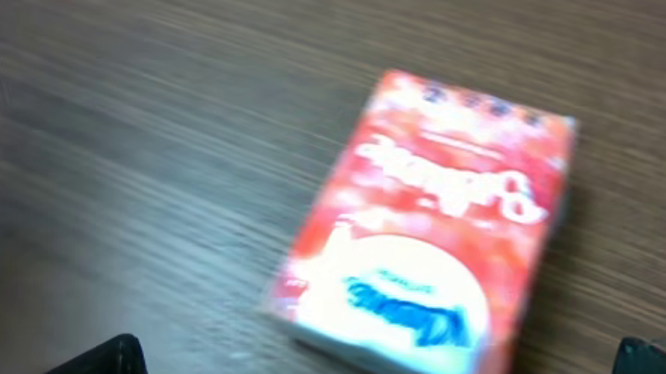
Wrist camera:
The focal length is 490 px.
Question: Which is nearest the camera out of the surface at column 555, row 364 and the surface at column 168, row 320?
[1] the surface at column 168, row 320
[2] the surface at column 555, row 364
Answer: 2

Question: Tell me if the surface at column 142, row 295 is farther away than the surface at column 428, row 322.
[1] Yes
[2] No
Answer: 1

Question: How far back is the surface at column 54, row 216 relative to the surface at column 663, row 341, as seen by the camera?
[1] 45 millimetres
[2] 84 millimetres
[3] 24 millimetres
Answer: 1

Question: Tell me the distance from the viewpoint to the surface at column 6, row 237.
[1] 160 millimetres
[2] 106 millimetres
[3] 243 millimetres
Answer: 1

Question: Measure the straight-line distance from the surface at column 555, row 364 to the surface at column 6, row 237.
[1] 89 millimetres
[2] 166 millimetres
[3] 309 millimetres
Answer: 2

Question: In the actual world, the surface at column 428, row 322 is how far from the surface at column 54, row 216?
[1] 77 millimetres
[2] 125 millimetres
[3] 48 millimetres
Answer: 2

